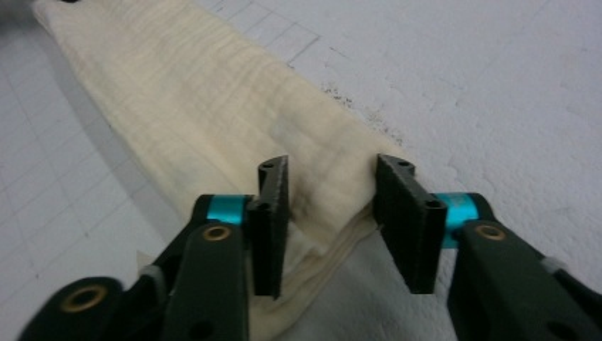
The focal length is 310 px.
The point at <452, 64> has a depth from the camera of 0.134 m.
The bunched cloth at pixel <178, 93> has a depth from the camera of 0.152 m.
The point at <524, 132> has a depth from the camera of 0.113 m.
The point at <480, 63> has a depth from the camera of 0.132 m.
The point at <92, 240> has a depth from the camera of 0.128 m.
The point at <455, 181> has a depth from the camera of 0.110 m.
